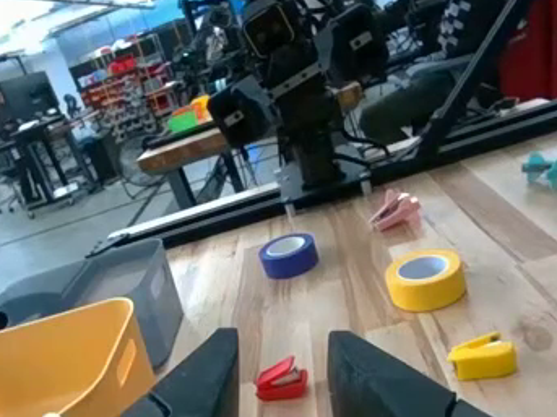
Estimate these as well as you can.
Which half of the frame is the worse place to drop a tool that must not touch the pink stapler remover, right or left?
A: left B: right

B: right

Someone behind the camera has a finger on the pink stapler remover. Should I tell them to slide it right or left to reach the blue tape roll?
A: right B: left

B: left

